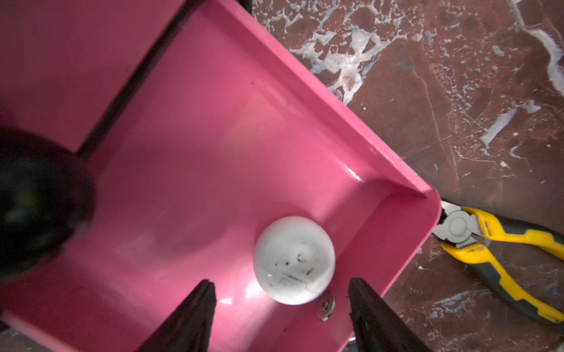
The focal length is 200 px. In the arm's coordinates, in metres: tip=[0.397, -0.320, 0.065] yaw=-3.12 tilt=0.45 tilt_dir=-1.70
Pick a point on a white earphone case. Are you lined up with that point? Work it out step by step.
White earphone case: at (294, 260)
Spot straight below the gripper: (279, 270)
Gap right in the image ~ 0.008 m
Gap up in the image ~ 0.005 m
Image right, in the arm's axes = (cos(yaw), sin(yaw)) = (cos(-3.12), sin(-3.12)) = (-1.000, -0.022)
Image up, in the arm's axes = (-sin(yaw), cos(yaw)) = (0.022, -1.000)
Move = gap right * image right + gap up * image up = 0.008 * (-1.000, -0.022) + 0.005 * (0.022, -1.000) = (-0.008, -0.005) m
Target = tip + move = (0.397, -0.320) + (-0.008, -0.005) = (0.389, -0.325) m
Length of the move = sqrt((-0.008)**2 + (-0.005)**2) = 0.009 m
Lined up (within 0.02 m)? 0.009 < 0.02, so yes
